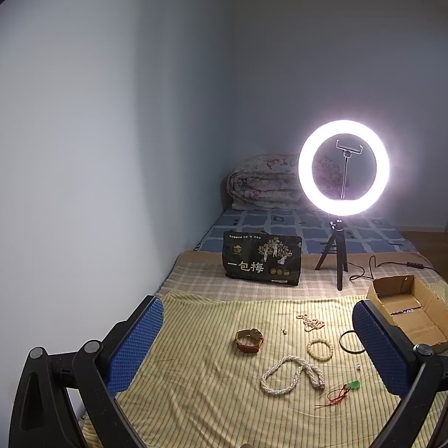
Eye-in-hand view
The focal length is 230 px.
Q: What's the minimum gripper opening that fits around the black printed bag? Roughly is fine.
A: 15 cm.
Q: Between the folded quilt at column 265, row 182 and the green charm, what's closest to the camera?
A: The green charm.
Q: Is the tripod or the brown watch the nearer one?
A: The brown watch.
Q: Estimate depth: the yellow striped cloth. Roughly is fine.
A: 38 cm.
